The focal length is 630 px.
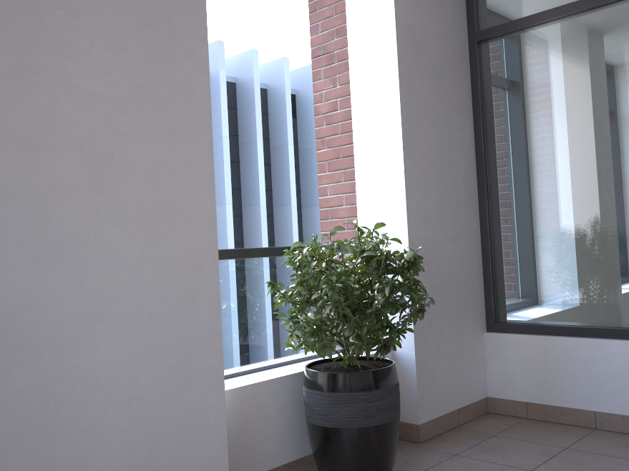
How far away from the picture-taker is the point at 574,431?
3.52 m

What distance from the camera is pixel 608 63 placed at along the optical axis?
3.51m

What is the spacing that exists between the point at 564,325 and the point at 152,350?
248 centimetres

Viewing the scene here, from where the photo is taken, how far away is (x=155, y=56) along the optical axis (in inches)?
93.3

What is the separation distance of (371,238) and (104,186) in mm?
1155

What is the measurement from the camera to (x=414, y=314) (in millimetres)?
2704

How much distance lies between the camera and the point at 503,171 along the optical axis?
156 inches

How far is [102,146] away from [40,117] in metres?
0.23

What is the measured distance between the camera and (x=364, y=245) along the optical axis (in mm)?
2864

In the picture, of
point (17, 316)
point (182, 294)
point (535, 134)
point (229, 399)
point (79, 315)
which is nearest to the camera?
point (17, 316)

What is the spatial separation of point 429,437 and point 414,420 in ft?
0.47

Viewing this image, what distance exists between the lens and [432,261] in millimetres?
3634

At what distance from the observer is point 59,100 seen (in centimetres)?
209

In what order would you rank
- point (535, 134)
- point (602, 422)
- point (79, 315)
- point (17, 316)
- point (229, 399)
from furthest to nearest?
point (535, 134) → point (602, 422) → point (229, 399) → point (79, 315) → point (17, 316)

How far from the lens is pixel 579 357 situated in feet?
11.8

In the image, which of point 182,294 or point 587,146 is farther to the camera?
point 587,146

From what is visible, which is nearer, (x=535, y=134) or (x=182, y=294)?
(x=182, y=294)

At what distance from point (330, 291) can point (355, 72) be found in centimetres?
161

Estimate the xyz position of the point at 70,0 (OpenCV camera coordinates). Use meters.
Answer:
(-0.83, -0.80, 2.14)

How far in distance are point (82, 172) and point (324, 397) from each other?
1.37m

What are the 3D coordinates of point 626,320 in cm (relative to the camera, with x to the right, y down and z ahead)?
(170, 46, 347)

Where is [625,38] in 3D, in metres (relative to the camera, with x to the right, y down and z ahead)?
(1.69, -1.07, 3.44)
